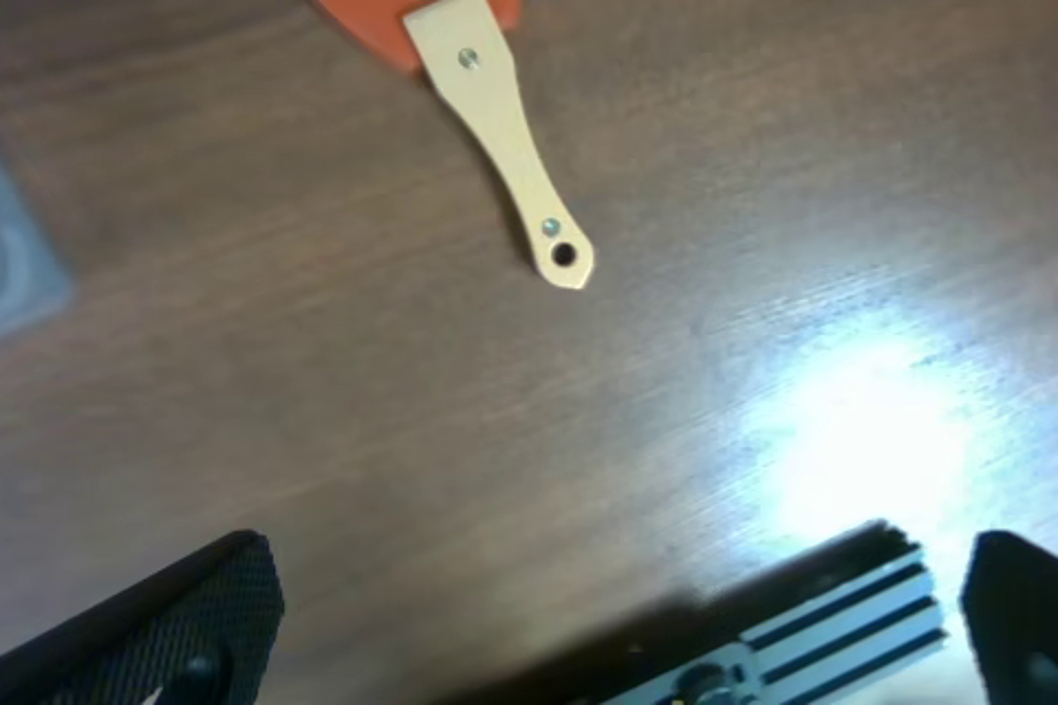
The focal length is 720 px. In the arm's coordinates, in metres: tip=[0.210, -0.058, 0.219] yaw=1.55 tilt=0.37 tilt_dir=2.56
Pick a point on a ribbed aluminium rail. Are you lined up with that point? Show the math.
Ribbed aluminium rail: at (818, 617)
Spot straight below the gripper: (511, 322)
Offset right in the picture ≈ 0.146 m
Offset up in the picture ≈ -0.146 m
Picture right, in the arm's axes = (cos(yaw), sin(yaw)) = (cos(1.55), sin(1.55)) = (0.021, 1.000)
Picture up, in the arm's axes = (-sin(yaw), cos(yaw)) = (-1.000, 0.021)
Move = offset right × picture right + offset up × picture up = 0.146 × (0.021, 1.000) + (-0.146) × (-1.000, 0.021) = (0.149, 0.143) m
New position = tip + move = (0.210, -0.058) + (0.149, 0.143) = (0.359, 0.085) m
Distance to move = √(0.149² + 0.143²) = 0.207 m
Lined up (within 0.02 m)? 0.207 ≥ 0.02, so no
